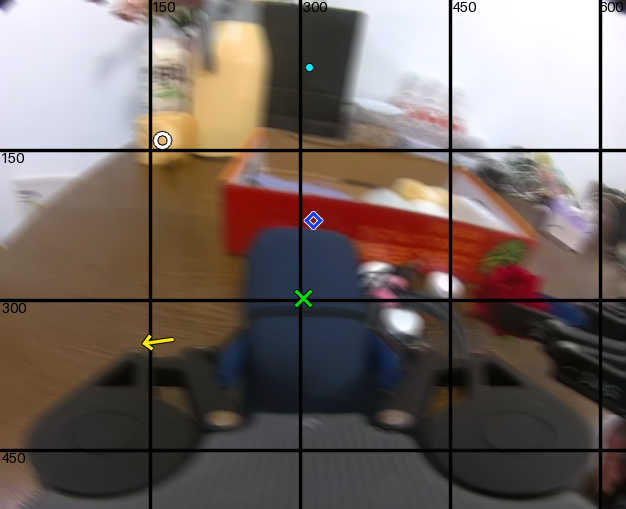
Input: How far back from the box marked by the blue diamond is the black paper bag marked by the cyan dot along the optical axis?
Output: 26.8 cm.
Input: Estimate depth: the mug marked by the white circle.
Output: 39.3 cm.
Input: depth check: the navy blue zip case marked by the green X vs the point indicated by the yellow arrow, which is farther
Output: The point indicated by the yellow arrow.
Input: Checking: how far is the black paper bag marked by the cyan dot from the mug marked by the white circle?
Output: 33.0 cm.
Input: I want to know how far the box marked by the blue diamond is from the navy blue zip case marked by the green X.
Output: 11.1 cm.
